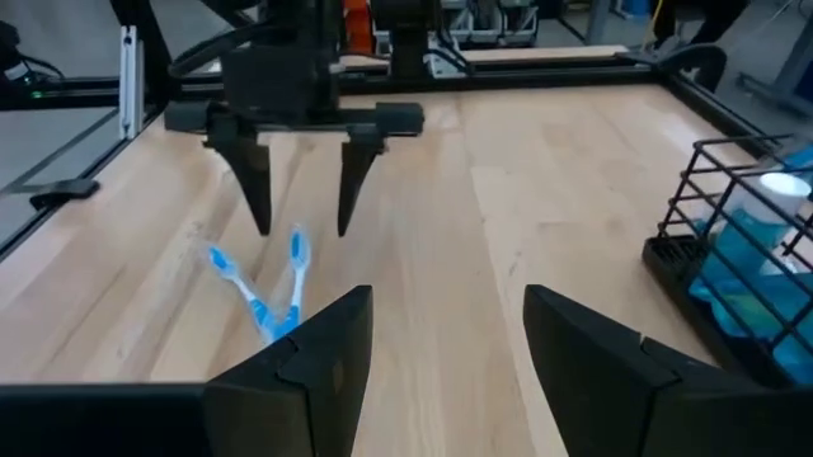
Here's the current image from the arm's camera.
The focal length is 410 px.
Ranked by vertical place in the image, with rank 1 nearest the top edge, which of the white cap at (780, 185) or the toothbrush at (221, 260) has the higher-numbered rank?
The toothbrush.
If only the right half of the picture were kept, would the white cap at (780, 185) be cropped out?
No.
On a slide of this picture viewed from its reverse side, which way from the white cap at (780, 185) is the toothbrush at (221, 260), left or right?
Right.
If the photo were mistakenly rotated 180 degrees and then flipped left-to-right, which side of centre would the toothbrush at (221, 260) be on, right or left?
Left.
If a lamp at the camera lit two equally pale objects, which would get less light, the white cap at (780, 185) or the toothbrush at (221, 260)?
The toothbrush.
